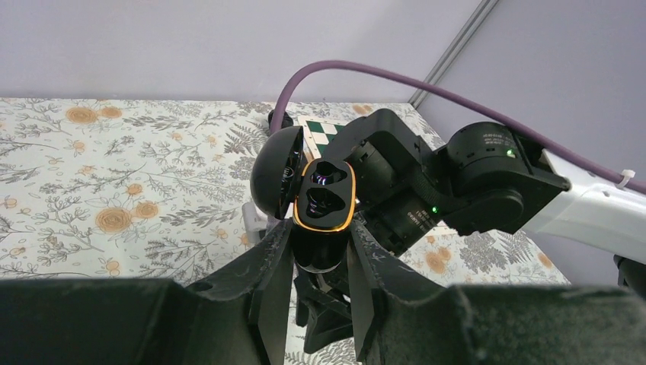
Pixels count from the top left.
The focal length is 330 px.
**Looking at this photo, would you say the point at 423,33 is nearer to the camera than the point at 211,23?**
no

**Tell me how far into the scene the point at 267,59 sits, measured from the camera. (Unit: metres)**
0.653 m

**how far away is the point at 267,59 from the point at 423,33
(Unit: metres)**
0.424 m

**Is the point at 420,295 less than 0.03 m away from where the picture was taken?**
no

